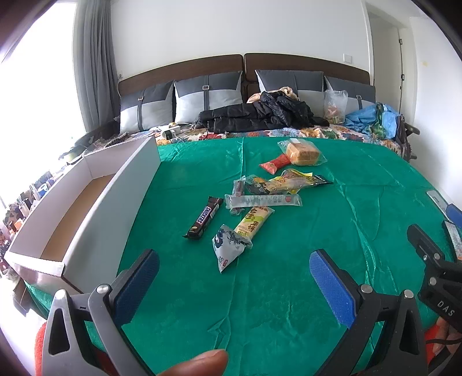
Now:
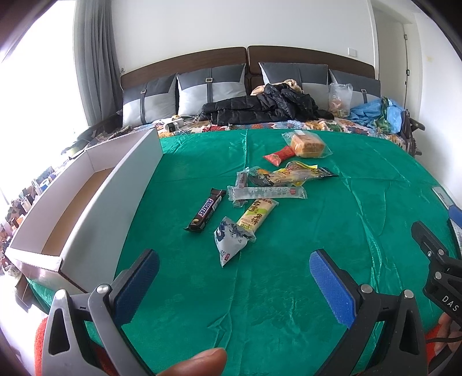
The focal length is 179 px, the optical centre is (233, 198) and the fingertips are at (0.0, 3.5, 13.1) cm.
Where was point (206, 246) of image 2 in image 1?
[204, 253]
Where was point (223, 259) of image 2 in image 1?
[221, 264]
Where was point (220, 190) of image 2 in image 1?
[217, 198]
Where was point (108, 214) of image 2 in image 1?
[108, 221]
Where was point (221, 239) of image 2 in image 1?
[220, 246]
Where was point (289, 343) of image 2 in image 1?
[287, 345]
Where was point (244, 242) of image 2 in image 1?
[242, 249]
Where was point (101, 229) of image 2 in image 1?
[101, 236]
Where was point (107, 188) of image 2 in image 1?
[107, 196]
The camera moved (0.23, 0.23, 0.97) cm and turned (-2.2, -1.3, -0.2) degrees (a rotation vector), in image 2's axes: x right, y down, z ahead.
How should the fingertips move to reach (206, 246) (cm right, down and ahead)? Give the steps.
Match in image 1: (204, 253)
Lens distortion: small
Without the rotation = (204, 253) rotated by (2.2, 1.3, 0.2) degrees = (208, 245)
Parallax in x = 208 − 206 = 2 px, too small to triangulate
Depth ≈ 26.2 cm
Right of the camera ≈ -4.1 cm
Down from the camera ≈ 7.3 cm
Offset = (right, down, depth) − fingertips = (-4.1, 7.3, 26.2) − (0.0, 3.5, 13.1) = (-4.1, 3.8, 13.1) cm
Would closing now pinch that exact spot? no
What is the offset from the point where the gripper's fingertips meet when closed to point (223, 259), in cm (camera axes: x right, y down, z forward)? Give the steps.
Match in image 1: (221, 264)
Lens distortion: small
Without the rotation = (221, 264) rotated by (2.2, 1.3, 0.2) degrees = (225, 256)
Parallax in y = 256 − 259 = -3 px, too small to triangulate
Depth ≈ 22.7 cm
Right of the camera ≈ -1.4 cm
Down from the camera ≈ 8.0 cm
Offset = (right, down, depth) − fingertips = (-1.4, 8.0, 22.7) − (0.0, 3.5, 13.1) = (-1.4, 4.5, 9.6) cm
Would closing now pinch that exact spot? no
